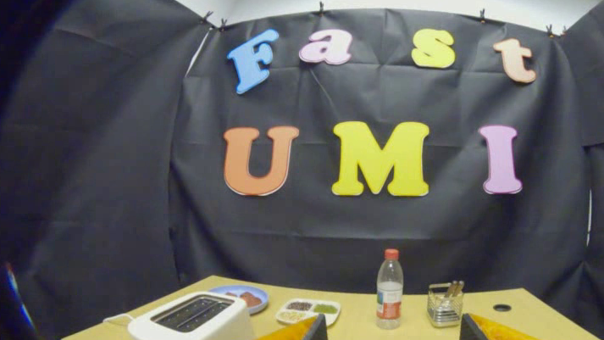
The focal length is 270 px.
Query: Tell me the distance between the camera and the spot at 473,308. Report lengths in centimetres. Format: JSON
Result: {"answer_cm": 55.8}
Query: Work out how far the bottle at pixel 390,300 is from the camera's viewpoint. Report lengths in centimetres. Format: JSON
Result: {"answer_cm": 53.4}
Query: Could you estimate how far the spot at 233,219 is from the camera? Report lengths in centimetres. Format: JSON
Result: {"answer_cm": 108.0}
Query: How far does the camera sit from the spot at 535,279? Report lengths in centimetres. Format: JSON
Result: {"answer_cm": 68.6}
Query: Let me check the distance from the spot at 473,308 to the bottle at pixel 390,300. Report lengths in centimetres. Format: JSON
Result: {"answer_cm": 29.2}
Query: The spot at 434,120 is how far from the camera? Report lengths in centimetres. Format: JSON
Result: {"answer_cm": 95.7}
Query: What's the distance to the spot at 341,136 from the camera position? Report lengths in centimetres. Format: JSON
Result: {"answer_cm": 104.8}
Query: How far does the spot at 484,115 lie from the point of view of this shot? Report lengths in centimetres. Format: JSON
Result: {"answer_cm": 89.5}
